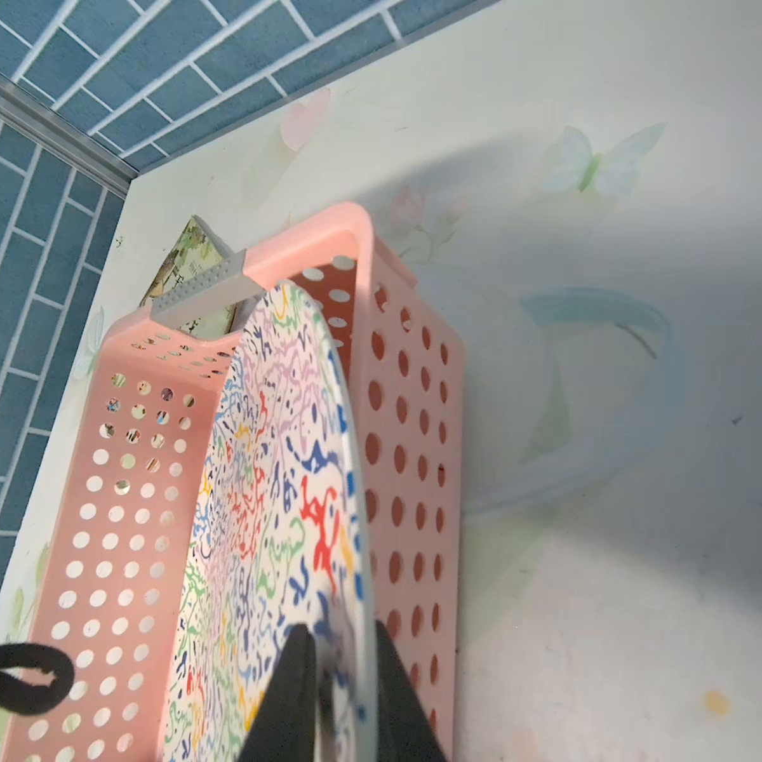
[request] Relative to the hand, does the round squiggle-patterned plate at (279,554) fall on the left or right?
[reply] left
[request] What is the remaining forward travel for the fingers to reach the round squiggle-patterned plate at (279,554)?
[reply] 2.5 centimetres
